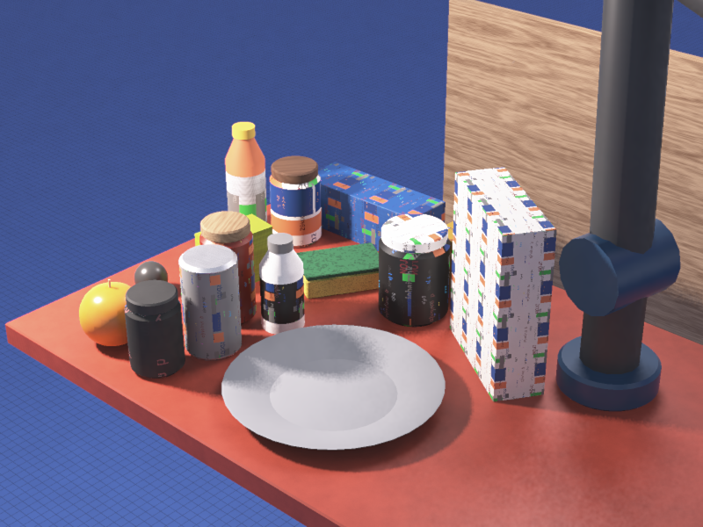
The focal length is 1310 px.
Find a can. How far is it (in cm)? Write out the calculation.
Position in the image: (210, 301)
Edges: (206, 244), (215, 360)
Span in pixels = √((215 - 206)² + (360 - 244)²) = 116 px
Physical span ≈ 13.5 cm
Distance = focal length · physical span / span in pixels = 1310 · 13.5 / 116 = 152.5 cm
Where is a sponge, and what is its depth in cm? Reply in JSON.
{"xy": [340, 270], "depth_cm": 163.5}
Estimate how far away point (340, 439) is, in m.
1.355
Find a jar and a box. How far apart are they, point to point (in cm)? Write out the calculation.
Jar: pixel (414, 270), depth ≈ 153.1 cm
Box: pixel (502, 282), depth ≈ 136.3 cm
Gap in the image plane ≈ 8.4 cm
Depth gap = 153.1 - 136.3 = 16.8 cm
Distance = √(gap in the image plane² + depth gap²) = √(8.4² + 16.8²) = 18.8 cm
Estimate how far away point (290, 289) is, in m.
1.534
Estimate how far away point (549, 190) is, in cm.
205.1
